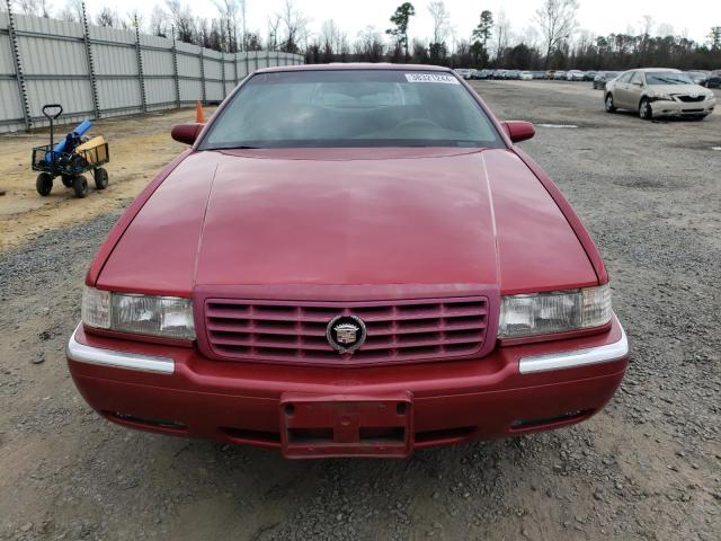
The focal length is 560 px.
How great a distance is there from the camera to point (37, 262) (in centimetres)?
452

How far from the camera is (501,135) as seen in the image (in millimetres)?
2969

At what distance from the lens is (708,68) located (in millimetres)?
66250

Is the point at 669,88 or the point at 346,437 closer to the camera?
the point at 346,437

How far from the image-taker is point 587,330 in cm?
184

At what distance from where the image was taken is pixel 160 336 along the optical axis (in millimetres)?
1783

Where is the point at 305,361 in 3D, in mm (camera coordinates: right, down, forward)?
(-167, 277, 1702)

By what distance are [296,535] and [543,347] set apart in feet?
3.36

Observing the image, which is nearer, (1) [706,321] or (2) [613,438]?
(2) [613,438]

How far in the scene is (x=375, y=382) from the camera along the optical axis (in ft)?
5.42

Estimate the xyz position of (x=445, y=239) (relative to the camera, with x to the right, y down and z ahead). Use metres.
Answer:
(0.29, -0.10, 1.88)

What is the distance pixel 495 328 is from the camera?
5.72ft

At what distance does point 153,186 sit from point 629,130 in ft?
46.3

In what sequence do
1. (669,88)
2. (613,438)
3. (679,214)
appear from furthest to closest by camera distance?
(669,88) → (679,214) → (613,438)

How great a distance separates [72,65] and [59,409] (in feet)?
49.9

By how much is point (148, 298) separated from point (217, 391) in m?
0.38

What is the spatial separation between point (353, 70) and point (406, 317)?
2.27 meters

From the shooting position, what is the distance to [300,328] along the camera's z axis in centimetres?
169

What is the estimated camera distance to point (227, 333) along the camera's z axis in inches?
68.4

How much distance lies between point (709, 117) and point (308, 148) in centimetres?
1871

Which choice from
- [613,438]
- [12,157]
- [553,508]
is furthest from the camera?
[12,157]

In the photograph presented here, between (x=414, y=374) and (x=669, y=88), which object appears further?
(x=669, y=88)

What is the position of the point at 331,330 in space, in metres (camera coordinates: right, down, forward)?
(-0.09, 0.18, 1.67)
